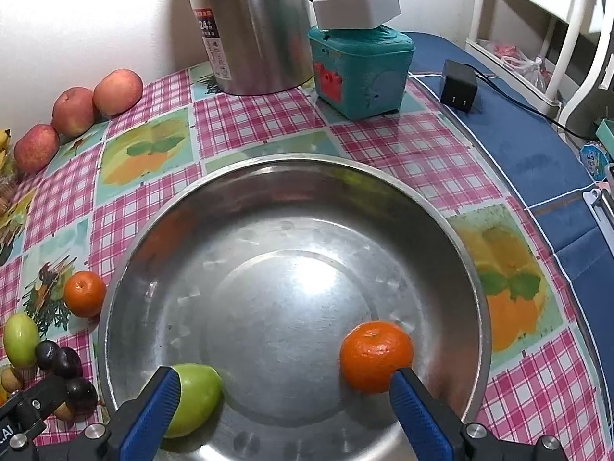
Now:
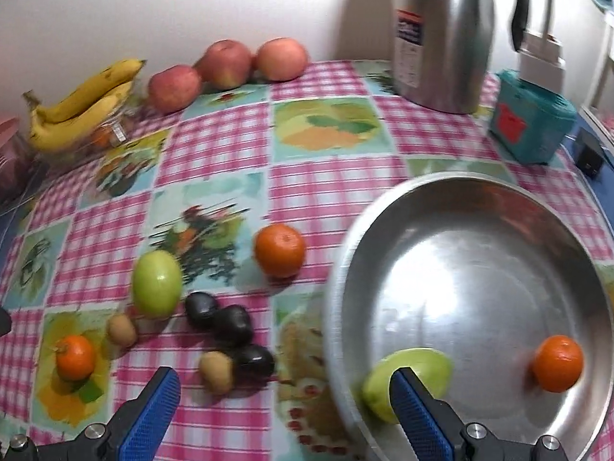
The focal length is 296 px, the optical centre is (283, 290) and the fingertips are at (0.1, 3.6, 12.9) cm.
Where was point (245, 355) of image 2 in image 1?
[67, 388]
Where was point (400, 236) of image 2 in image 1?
[182, 250]
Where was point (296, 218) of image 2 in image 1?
[106, 257]
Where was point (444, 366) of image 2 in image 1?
[204, 380]
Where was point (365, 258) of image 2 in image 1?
[142, 283]
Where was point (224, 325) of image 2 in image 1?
[57, 365]
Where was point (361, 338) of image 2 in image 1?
[147, 360]
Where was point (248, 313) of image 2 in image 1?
[76, 351]
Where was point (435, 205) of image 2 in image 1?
[217, 206]
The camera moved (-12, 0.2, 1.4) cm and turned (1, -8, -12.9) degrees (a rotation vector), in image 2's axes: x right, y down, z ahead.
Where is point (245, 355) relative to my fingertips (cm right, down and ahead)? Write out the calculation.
Same point in image 1: (67, 388)
Lens distortion: too large to triangulate
Depth by eye ≈ 16.5 cm
Right of the camera = (x - centre x) * depth / focal length = (245 - 283) * 16.5 / 296 = -2.1 cm
Down from the camera = (y - centre y) * depth / focal length = (355 - 290) * 16.5 / 296 = 3.6 cm
Offset = (right, down, depth) - fingertips = (-2.1, 3.6, 16.5) - (0.1, 3.6, 12.9) = (-2.2, 0.0, 3.6) cm
Between the fingers? no
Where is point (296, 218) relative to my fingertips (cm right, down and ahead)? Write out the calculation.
Same point in image 1: (106, 257)
Lens distortion: too large to triangulate
Depth by eye ≈ 22.4 cm
Right of the camera ≈ 1.1 cm
Down from the camera ≈ -5.6 cm
Offset = (right, down, depth) - fingertips = (1.1, -5.6, 22.4) - (0.1, 3.6, 12.9) = (1.0, -9.2, 9.5) cm
Between the fingers? no
